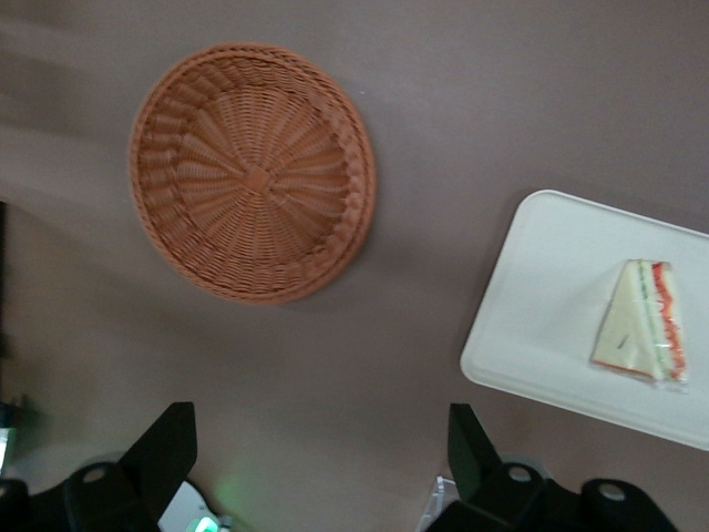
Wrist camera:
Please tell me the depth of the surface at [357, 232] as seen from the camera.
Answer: 49.8 centimeters
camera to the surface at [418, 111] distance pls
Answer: 50.1 centimeters
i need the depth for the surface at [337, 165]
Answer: 51.2 centimeters
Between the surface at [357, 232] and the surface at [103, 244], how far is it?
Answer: 36.5 centimeters
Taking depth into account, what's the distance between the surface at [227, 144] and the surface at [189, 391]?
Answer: 36.8 centimeters
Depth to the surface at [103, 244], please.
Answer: 59.3 centimeters
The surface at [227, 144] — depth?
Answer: 52.3 centimeters
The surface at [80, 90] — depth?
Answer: 53.9 centimeters
